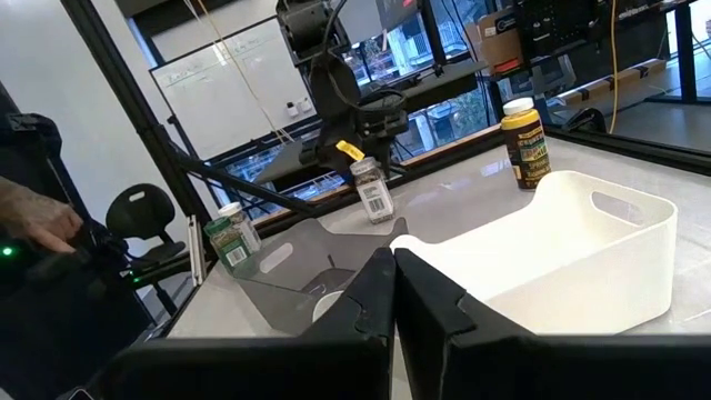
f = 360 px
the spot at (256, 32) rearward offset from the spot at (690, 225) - 2.64 m
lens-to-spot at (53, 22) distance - 2.16 m
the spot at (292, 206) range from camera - 0.81 m
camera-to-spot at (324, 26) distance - 0.48 m
